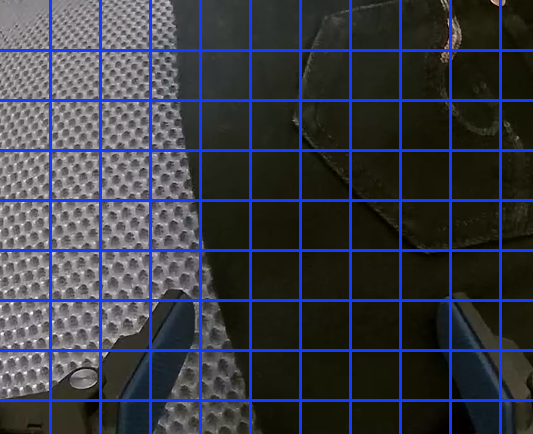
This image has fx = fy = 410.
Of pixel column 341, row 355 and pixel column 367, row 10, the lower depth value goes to pixel column 341, row 355.
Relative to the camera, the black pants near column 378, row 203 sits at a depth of 5 inches.
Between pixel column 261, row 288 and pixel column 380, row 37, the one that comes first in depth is pixel column 261, row 288.
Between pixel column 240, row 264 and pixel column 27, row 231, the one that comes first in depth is pixel column 240, row 264.
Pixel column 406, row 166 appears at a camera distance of 5 inches.
